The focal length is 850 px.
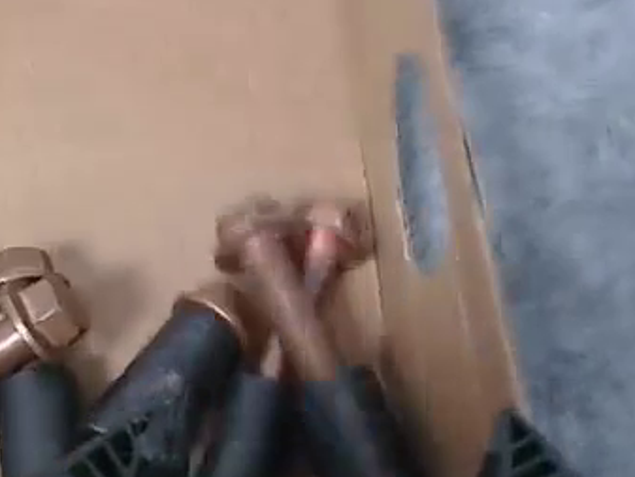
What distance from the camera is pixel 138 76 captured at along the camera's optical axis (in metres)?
0.235

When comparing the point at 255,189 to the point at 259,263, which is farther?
the point at 255,189

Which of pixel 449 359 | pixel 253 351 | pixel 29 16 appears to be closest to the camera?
pixel 449 359

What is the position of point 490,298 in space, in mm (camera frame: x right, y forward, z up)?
(31, 152, -11)

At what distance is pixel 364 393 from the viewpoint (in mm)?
183

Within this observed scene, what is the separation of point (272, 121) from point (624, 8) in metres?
0.105

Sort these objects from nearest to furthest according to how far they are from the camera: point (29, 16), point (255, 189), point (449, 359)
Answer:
point (449, 359)
point (255, 189)
point (29, 16)

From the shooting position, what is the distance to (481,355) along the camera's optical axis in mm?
152

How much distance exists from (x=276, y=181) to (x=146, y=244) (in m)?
0.038

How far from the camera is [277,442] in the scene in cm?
18.1

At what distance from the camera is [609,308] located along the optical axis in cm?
20.5

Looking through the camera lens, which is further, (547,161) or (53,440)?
(547,161)

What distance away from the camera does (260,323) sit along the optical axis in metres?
0.200

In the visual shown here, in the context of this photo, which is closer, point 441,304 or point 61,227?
point 441,304

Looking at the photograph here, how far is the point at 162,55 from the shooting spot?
239 millimetres

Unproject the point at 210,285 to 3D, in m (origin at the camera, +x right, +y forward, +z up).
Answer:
(-0.026, 0.201, -0.011)

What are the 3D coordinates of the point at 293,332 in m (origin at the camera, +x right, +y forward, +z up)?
(-0.005, 0.190, -0.021)

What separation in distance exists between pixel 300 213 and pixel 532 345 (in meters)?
0.064

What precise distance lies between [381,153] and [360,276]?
0.031 m

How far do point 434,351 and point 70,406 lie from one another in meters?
0.078

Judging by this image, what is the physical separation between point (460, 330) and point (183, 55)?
122 mm

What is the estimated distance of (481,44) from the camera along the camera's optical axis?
24.0cm

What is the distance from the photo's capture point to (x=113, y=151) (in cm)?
22.3
